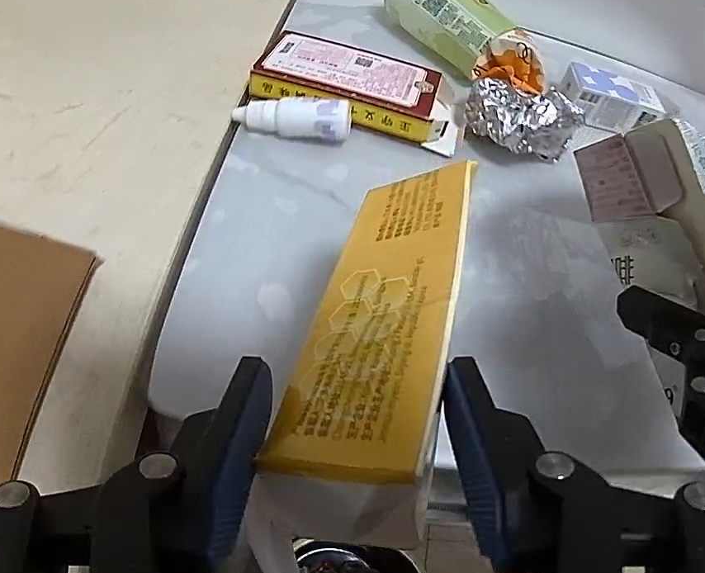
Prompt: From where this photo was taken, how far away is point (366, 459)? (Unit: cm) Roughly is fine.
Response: ~10 cm

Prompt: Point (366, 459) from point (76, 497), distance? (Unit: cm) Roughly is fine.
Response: ~6 cm

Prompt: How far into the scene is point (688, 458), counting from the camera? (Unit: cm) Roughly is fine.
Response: ~23 cm

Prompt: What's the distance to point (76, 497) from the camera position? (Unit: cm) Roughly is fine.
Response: ~7 cm

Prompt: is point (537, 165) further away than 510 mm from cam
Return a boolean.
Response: false

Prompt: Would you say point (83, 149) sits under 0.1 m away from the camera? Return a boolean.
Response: false

